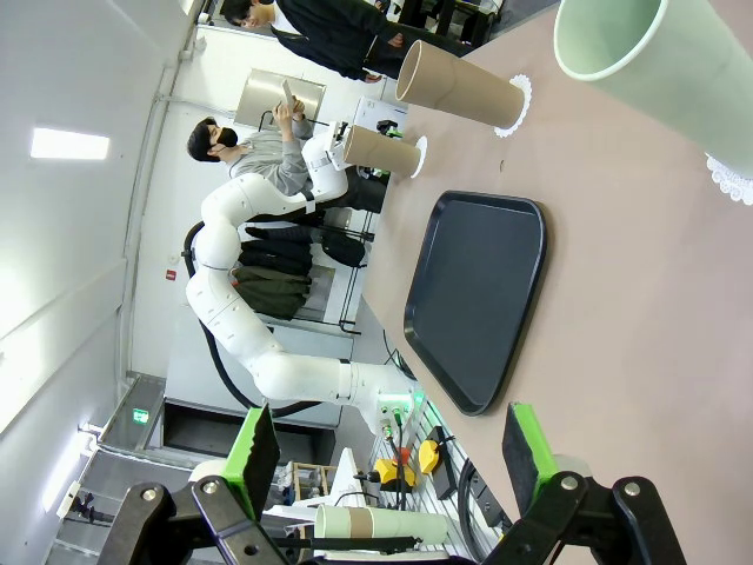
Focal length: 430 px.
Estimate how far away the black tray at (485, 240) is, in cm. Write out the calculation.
Real span ≈ 26.4 cm
Opposite edges: (445, 390), (498, 197)
Apparent span = sqrt((498 - 445)^2 + (390 - 197)^2) = 200 px
Depth = focal length * real span / apparent span = 430 * 26.4 / 200 = 56.8 cm
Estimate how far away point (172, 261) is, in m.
4.014
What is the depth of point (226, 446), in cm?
515.8
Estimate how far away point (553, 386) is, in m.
0.378
